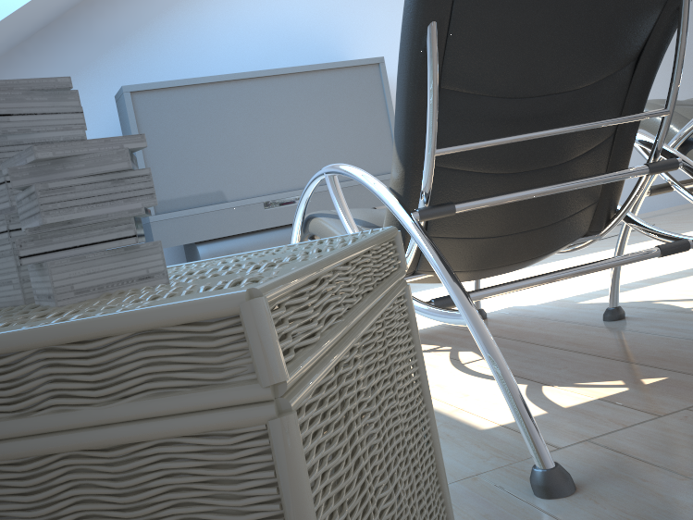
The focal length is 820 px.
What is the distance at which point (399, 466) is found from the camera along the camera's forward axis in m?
1.01

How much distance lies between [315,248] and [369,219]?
4.79ft

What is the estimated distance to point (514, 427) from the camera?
1.82 m

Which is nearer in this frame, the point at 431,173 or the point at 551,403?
the point at 431,173

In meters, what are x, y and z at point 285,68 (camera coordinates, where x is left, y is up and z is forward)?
(0.38, 1.18, 5.06)

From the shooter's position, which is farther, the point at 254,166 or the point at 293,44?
the point at 293,44

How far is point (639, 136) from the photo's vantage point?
7.07 ft

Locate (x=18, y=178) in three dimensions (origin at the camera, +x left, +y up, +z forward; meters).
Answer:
(0.36, 0.09, 0.90)

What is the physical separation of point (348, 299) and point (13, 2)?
4.15 metres

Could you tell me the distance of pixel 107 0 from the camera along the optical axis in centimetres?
517

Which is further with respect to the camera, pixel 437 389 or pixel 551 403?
pixel 437 389

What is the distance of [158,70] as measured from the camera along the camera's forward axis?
5277 mm

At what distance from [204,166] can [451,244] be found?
3.06 m

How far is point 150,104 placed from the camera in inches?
187

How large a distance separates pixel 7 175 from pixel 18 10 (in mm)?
3881

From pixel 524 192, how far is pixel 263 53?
393cm

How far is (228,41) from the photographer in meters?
5.42

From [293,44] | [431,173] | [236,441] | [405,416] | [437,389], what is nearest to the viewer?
[236,441]

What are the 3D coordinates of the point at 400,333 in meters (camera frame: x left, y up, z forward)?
(-0.08, -0.11, 1.19)

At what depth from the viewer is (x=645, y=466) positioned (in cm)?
146

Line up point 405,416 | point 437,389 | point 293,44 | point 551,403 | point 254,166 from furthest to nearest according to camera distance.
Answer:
point 293,44 > point 254,166 > point 437,389 > point 551,403 > point 405,416

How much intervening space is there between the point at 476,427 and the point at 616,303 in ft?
3.63

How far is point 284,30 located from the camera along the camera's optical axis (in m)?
5.53
